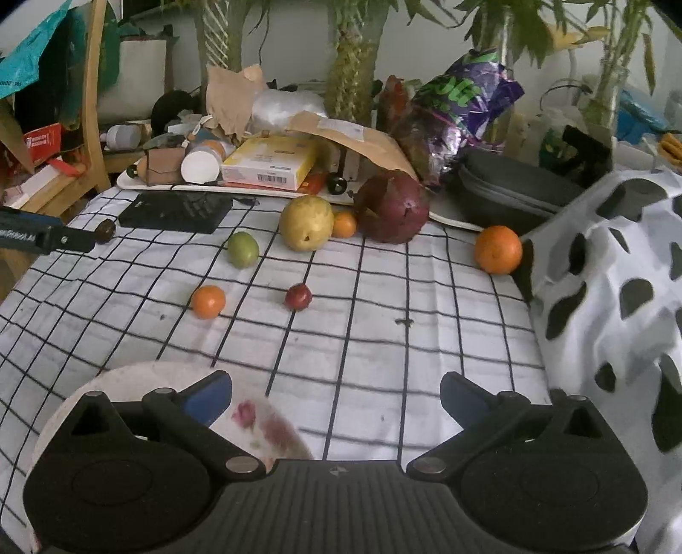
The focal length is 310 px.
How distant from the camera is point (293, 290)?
25.6 centimetres

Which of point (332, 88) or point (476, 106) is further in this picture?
point (332, 88)

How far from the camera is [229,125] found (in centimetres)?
38.2

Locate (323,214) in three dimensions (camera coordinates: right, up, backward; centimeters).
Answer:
(-1.2, 7.5, -28.6)

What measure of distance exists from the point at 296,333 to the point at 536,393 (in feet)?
0.672

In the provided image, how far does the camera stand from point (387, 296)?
0.920ft

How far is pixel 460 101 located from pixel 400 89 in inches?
15.86

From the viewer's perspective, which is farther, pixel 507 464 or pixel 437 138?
pixel 437 138

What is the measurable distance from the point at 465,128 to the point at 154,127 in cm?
82.7

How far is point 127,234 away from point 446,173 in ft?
1.334

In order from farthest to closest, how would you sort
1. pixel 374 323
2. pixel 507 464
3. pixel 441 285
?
pixel 441 285
pixel 374 323
pixel 507 464

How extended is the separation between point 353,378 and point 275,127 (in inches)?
15.11

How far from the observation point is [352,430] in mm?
196

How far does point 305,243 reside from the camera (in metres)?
0.289

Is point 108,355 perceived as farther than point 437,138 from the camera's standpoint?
No

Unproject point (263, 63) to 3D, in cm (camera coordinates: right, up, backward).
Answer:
(-23.5, 75.6, -81.3)

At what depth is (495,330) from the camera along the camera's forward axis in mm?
259

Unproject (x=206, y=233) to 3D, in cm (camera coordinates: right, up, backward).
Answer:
(-14.4, 7.1, -33.0)

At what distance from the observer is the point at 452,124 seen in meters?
0.341

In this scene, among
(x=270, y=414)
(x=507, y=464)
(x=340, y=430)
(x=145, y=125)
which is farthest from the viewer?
(x=145, y=125)

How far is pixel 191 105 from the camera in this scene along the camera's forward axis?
0.673m

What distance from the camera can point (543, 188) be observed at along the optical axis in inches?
12.06

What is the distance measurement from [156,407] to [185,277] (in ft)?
0.766
